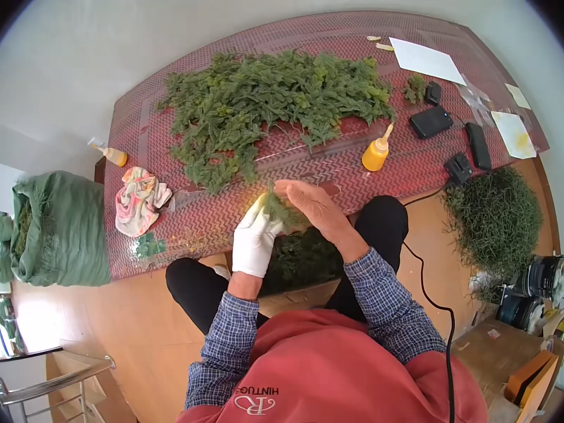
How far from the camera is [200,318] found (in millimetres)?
466

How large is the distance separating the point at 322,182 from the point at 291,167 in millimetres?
90

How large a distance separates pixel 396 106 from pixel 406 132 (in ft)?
0.300

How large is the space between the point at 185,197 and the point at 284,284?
439 millimetres

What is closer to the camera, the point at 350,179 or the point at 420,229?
the point at 350,179

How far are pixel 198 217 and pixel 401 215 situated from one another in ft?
1.673

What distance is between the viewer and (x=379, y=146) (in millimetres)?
422

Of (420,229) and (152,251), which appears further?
(420,229)

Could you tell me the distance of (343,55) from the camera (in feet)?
1.977

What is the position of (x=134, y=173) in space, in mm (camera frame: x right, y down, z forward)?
(-507, -140, 617)

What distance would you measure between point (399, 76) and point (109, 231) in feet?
3.951

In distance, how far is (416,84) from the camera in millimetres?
509

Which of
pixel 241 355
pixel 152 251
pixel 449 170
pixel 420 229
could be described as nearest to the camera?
pixel 241 355

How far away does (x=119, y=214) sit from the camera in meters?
0.618

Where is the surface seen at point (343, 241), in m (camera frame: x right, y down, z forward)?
(0.098, 0.046, 0.335)

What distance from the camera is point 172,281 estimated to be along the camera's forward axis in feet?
1.598

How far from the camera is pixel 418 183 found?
49.5 cm

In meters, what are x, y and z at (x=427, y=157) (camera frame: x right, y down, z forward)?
(0.413, -0.159, 0.505)

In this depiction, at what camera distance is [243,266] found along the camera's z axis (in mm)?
352

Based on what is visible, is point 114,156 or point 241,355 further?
point 114,156

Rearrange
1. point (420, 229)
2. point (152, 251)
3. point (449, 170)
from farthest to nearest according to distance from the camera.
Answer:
point (420, 229), point (152, 251), point (449, 170)

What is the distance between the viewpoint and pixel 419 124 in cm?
50.2

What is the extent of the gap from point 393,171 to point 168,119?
30.21 inches
